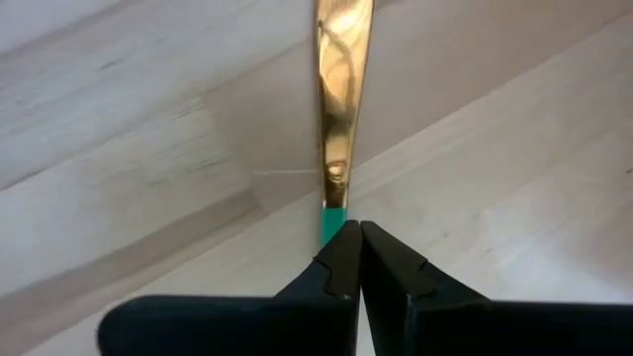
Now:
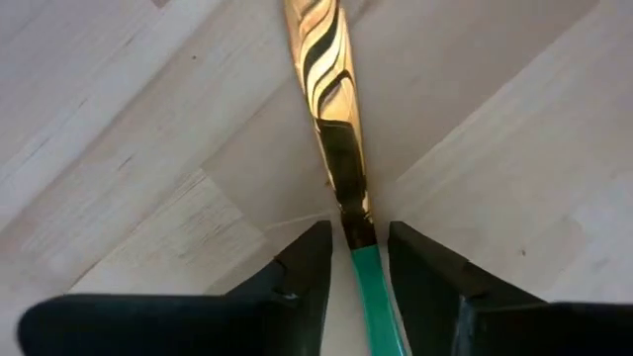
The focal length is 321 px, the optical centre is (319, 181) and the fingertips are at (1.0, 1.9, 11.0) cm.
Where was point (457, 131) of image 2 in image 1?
[431, 127]
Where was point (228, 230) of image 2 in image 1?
[213, 168]
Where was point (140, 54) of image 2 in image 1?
out of view
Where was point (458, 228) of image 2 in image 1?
[406, 207]
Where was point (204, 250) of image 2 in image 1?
[180, 182]
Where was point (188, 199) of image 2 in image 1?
[177, 125]
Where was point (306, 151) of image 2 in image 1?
[302, 115]
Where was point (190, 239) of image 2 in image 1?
[168, 168]
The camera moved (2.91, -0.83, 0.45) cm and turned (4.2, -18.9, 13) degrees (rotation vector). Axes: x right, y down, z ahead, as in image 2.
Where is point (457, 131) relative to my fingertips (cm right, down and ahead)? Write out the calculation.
Match in image 1: (431, 127)
Lens distortion: small
Corrected for the turn = (431, 127) rotated by (-4.2, 18.9, -13) degrees = (551, 102)
Shift in x = 551 − 457 = 94 px
Pixels from centre = 551 − 319 = 232 px
Depth = (focal length × move right − pixels from centre × move ahead) / shift = (321 × 2.91 − 232 × 0.45) / 94 = (934.11 − 104.4) / 94 = 829.71 / 94 = 8.8 cm
Right of the camera = (x − centre x) × depth / focal length = (457 − 319) × 8.8 / 321 = 3.8 cm
Down from the camera = (y − centre y) × depth / focal length = (131 − 181) × 8.8 / 321 = -1.4 cm
Offset = (right, down, depth) − fingertips = (3.8, -1.4, 8.8) − (1.0, 1.9, 11.0) = (2.8, -3.3, -2.2) cm
Between the fingers? no
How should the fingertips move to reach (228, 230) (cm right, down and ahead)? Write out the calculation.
Match in image 1: (213, 168)
Lens distortion: small
Corrected for the turn = (213, 168) rotated by (-4.2, 18.9, -13) degrees = (324, 203)
Shift in x = 324 − 228 = 96 px
Pixels from centre = 324 − 319 = 5 px
Depth = (focal length × move right − pixels from centre × move ahead) / shift = (321 × 2.91 − 5 × 0.45) / 96 = (934.11 − 2.25) / 96 = 931.86 / 96 = 9.7 cm
Right of the camera = (x − centre x) × depth / focal length = (228 − 319) × 9.7 / 321 = -2.7 cm
Down from the camera = (y − centre y) × depth / focal length = (230 − 181) × 9.7 / 321 = 1.5 cm
Offset = (right, down, depth) − fingertips = (-2.7, 1.5, 9.7) − (1.0, 1.9, 11.0) = (-3.7, -0.4, -1.3) cm
Between the fingers? maybe
